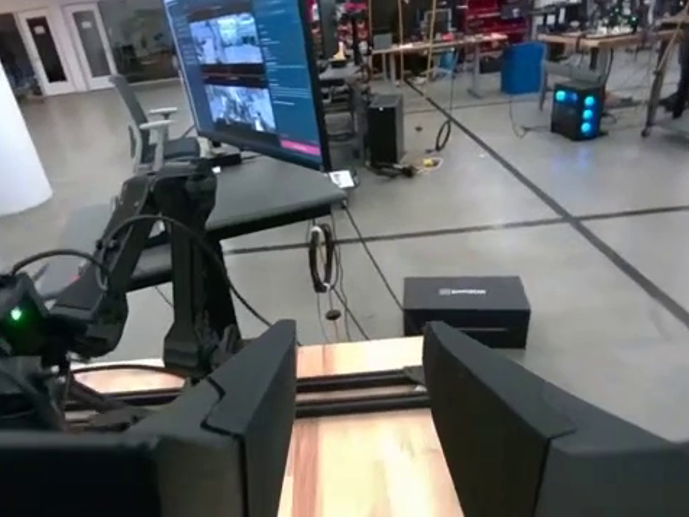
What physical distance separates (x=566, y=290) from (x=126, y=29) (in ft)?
17.427

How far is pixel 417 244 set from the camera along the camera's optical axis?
10.077 ft

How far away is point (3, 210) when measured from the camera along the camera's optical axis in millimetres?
3955

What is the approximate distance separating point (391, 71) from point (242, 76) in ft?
17.128

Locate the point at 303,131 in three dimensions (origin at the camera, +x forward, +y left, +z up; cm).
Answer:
(99.3, 9.0, 27.1)

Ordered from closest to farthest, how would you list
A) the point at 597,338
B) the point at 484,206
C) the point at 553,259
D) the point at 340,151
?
the point at 597,338, the point at 553,259, the point at 484,206, the point at 340,151

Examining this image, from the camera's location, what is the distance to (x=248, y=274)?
9.320ft

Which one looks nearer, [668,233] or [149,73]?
[668,233]

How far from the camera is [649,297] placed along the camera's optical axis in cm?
239.0

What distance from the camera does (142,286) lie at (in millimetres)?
1098

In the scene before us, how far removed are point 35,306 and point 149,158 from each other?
3003 millimetres

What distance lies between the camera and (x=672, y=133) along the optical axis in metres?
4.468

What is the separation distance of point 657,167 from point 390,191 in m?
2.116

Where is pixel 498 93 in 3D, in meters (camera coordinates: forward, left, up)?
(6.372, -2.044, 2.205)

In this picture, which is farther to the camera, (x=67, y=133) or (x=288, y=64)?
(x=67, y=133)

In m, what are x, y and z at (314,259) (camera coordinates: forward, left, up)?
(1.658, 0.109, -0.005)

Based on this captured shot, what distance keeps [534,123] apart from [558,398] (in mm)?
5657

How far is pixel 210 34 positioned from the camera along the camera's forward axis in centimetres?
114.8

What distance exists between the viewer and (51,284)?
1.056 meters

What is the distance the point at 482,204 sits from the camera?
3.504m

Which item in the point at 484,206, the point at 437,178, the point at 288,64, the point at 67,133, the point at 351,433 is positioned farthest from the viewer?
the point at 67,133

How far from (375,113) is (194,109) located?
284.7 cm
